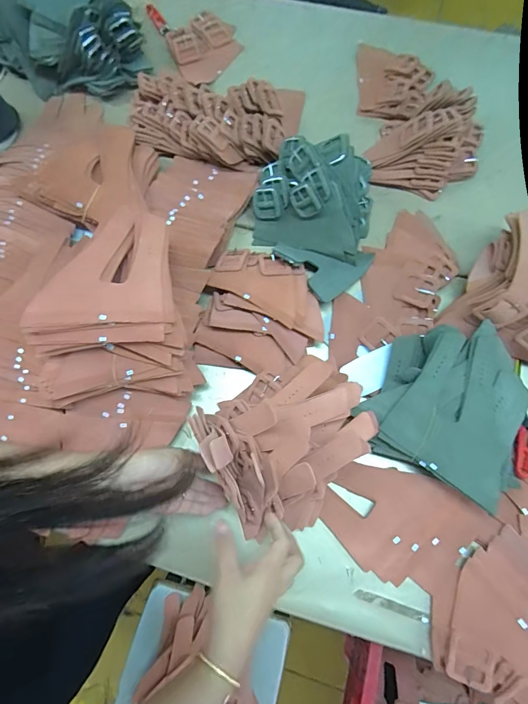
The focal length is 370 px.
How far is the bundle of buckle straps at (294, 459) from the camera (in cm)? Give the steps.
Opposite edges: (208, 470), (360, 386)
Real span ≈ 22.2 cm
Span in pixels = √((360 - 208)² + (470 - 386)²) = 174 px
Distance from the camera = focal length · real span / span in pixels = 370 · 22.2 / 174 = 47.2 cm
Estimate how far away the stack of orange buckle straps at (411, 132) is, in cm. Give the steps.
Opposite edges: (417, 57), (417, 195)
Real span ≈ 23.1 cm
Span in pixels = 195 - 57 = 138 px
Distance from the camera = focal length · real span / span in pixels = 370 · 23.1 / 138 = 61.9 cm
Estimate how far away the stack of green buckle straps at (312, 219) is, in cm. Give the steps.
Opposite edges: (324, 141), (324, 303)
Real span ≈ 24.9 cm
Span in pixels = 303 - 141 = 162 px
Distance from the camera = focal length · real span / span in pixels = 370 · 24.9 / 162 = 56.9 cm
